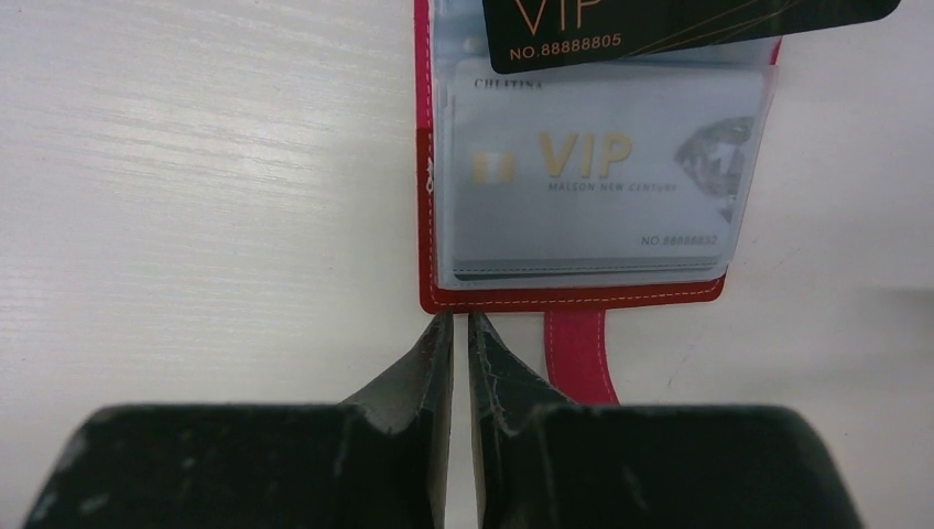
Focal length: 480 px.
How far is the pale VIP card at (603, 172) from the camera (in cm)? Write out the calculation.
Actual size ≈ 9.1 cm
Edges: (444, 168), (749, 177)
Apparent size = √((749 − 444)² + (177 − 168)²) = 305 px
Depth = focal length × actual size / apparent size = 480 × 9.1 / 305 = 14.3 cm
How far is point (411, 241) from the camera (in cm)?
14.5
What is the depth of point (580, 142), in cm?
13.0
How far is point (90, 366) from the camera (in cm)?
14.8
